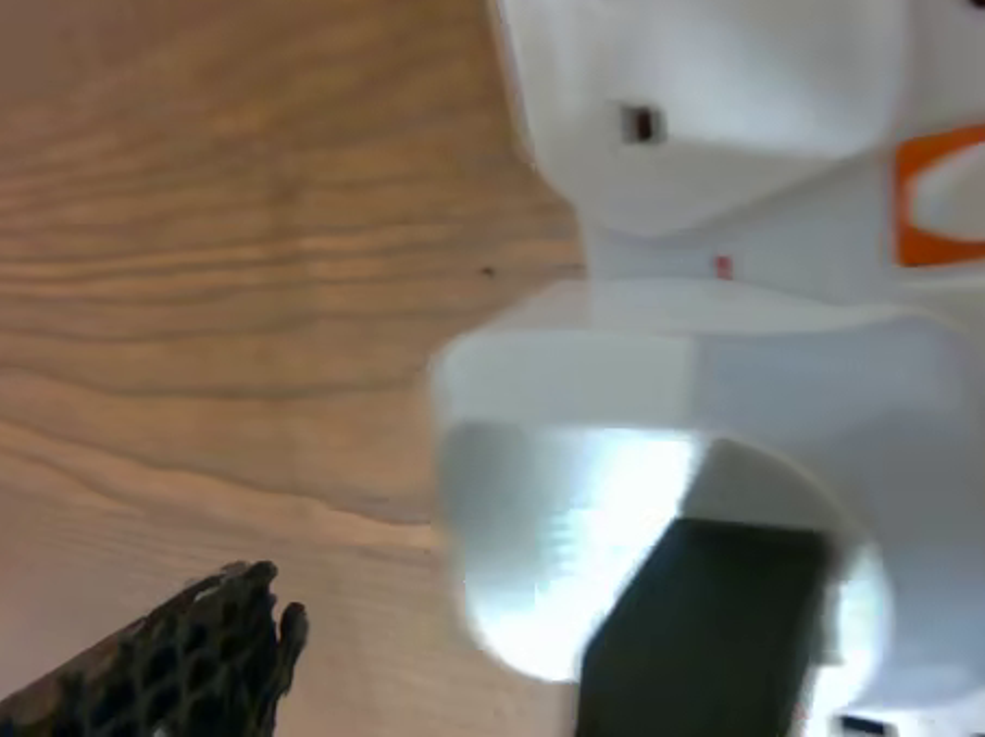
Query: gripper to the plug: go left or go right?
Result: right
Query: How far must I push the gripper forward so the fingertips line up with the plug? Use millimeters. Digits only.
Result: 18
